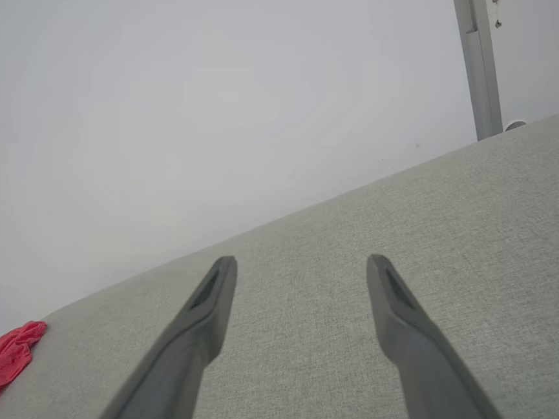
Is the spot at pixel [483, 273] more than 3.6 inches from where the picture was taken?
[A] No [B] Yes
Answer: B
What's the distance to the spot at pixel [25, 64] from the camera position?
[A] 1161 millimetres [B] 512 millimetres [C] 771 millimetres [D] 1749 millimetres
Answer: B
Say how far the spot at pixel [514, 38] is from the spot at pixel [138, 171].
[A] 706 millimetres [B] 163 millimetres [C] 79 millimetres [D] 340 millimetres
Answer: A
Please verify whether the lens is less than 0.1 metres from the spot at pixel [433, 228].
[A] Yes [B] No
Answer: B
